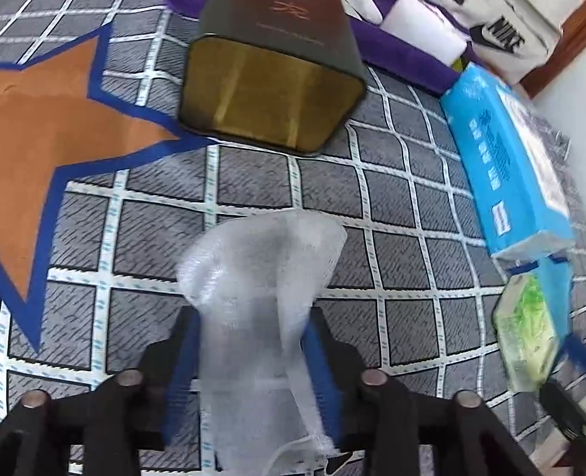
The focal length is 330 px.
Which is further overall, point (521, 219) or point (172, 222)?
point (521, 219)

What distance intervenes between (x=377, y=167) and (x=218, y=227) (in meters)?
0.11

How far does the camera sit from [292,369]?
0.408 ft

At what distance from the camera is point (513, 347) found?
0.19 meters

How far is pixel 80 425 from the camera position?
5.8 cm

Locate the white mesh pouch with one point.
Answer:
[262, 289]

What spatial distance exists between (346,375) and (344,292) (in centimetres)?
7.0

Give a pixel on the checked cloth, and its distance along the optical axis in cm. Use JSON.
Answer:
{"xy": [129, 247], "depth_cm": 12.1}

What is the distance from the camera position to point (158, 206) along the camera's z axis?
0.436 feet

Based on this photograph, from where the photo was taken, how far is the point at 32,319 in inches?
3.71

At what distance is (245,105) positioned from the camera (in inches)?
5.61

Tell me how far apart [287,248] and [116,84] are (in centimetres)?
13.0

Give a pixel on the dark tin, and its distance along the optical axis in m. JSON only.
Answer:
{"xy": [275, 77], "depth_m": 0.126}

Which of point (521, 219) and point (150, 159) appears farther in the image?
point (521, 219)

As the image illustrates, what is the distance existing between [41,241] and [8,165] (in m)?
0.05

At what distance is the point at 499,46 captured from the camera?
15.31 inches

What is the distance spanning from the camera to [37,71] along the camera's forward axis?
0.13 m

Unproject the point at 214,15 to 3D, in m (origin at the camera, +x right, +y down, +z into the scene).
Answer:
(-0.030, -0.093, 0.111)

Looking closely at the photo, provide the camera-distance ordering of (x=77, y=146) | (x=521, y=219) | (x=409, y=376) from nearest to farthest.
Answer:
(x=77, y=146), (x=409, y=376), (x=521, y=219)

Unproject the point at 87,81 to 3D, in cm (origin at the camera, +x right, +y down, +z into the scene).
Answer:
(-11.2, -8.8, 14.0)
